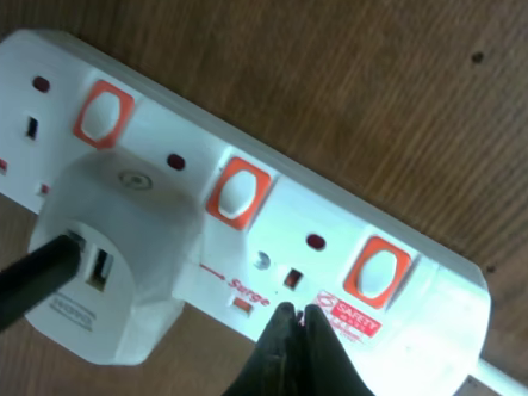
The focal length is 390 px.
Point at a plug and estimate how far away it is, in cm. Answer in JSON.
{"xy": [117, 205], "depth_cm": 10.6}
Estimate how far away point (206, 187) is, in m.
0.132
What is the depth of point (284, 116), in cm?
14.5
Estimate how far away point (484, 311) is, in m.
0.128
